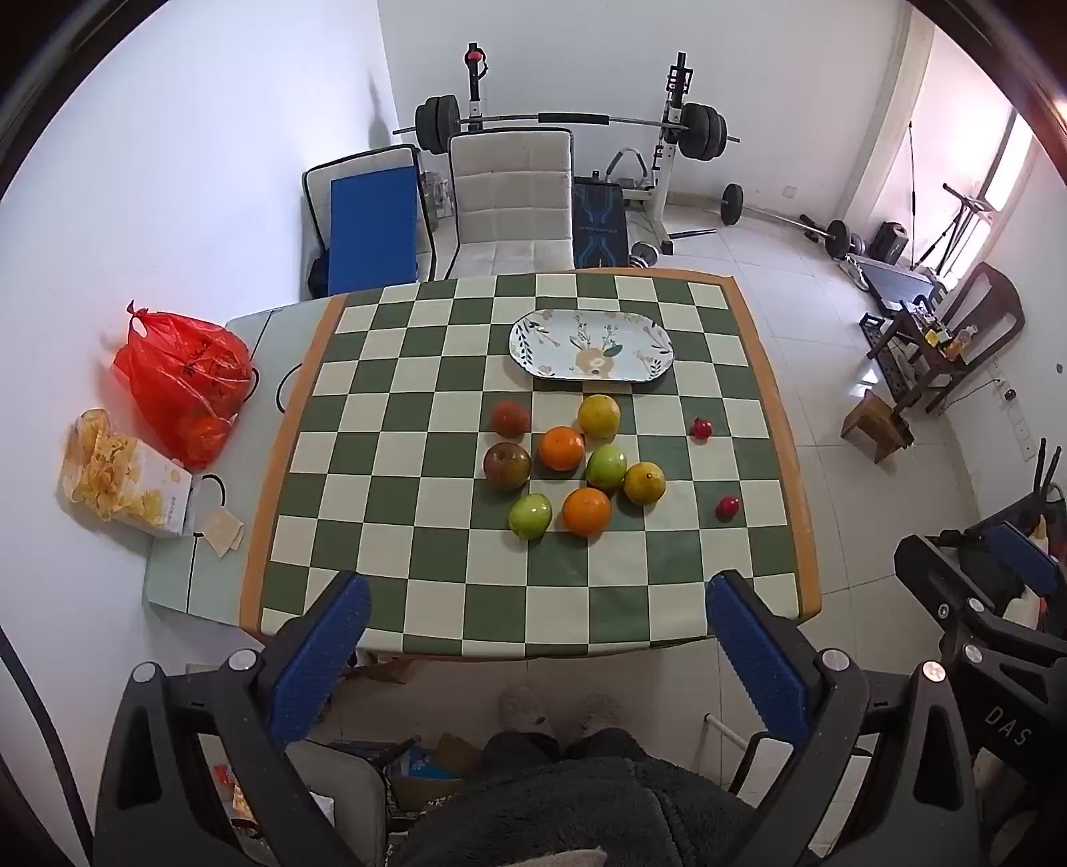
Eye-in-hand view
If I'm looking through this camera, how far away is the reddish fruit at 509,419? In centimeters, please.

The reddish fruit at 509,419 sits about 56.6 cm away.

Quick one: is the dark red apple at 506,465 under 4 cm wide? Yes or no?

No.

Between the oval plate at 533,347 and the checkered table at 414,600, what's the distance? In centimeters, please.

I'd say 43.8 cm.

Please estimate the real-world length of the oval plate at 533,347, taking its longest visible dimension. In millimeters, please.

Roughly 277 mm.

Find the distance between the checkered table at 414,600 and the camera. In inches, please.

Looks like 19.6 in.

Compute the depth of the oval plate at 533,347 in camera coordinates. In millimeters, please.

Roughly 672 mm from the viewpoint.

